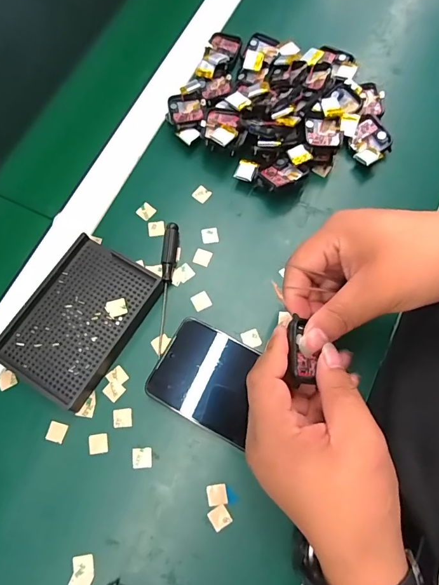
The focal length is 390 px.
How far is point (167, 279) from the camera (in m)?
0.35
